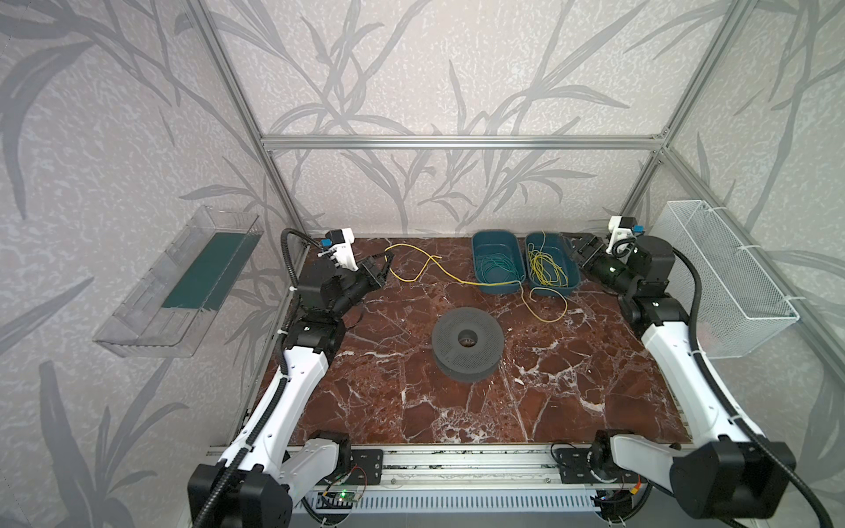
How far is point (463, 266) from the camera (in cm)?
115.5
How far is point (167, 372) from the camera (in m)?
0.671
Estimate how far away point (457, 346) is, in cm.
88.6
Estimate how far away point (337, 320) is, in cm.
57.9
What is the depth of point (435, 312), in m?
1.031
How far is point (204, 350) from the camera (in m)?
0.771
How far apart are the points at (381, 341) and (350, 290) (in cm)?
38.5
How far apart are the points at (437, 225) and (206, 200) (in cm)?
71.7
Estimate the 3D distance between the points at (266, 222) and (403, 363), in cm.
62.9
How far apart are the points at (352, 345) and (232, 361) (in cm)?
31.0
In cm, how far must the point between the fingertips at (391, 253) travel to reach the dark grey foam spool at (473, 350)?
35.5
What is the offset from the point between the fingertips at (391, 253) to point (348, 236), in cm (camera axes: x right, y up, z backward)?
-7.7, 3.2, 6.7
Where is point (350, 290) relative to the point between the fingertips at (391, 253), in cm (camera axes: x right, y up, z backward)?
-6.2, -7.5, 10.6
